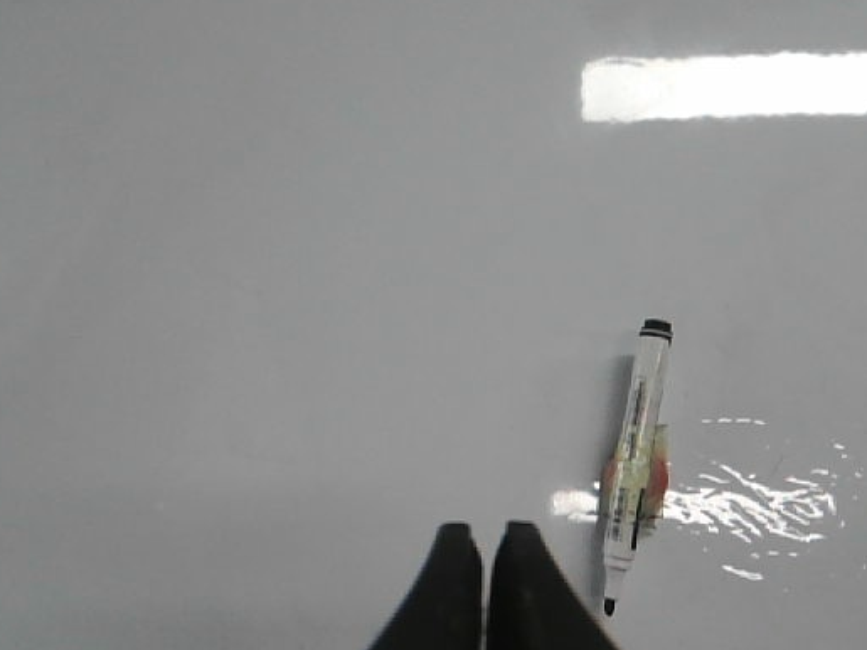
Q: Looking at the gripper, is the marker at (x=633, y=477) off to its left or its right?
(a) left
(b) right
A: b
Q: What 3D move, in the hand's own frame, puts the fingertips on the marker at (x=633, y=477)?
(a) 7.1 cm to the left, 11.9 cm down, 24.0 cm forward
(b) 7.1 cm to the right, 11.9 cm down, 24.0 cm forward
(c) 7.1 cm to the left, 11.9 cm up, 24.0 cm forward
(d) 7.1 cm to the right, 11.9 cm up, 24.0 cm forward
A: b
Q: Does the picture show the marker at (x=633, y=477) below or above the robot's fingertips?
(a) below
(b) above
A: b
